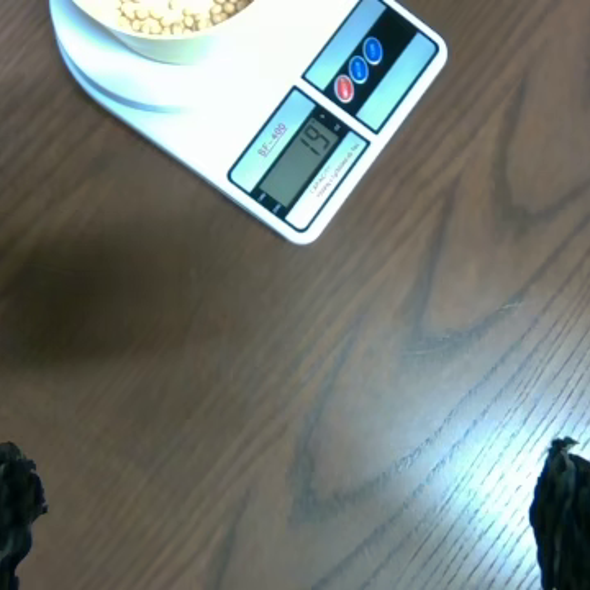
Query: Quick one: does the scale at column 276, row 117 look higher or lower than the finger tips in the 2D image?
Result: In the 2D image, the scale at column 276, row 117 appears higher than the finger tips.
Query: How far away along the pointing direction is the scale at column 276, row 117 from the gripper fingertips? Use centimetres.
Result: Estimated 24.7 cm.
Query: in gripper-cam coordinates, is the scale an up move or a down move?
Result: Up in the wrist-cam view.
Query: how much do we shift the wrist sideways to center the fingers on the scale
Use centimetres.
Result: Close to 0.8 cm left.
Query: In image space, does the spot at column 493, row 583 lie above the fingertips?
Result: No.
